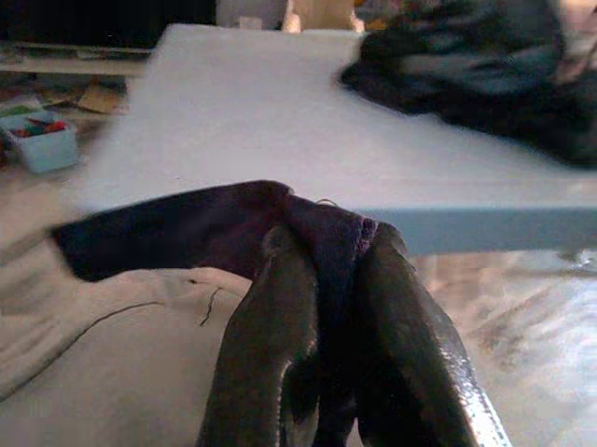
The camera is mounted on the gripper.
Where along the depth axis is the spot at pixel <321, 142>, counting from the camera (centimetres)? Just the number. 30.4
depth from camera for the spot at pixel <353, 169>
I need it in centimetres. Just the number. 26.8
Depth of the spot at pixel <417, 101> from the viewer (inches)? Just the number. 16.5
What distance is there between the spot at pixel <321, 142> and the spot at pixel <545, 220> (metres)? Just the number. 0.175
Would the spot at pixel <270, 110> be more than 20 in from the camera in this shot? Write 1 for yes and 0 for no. 0
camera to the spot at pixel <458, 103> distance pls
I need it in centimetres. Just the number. 41.1
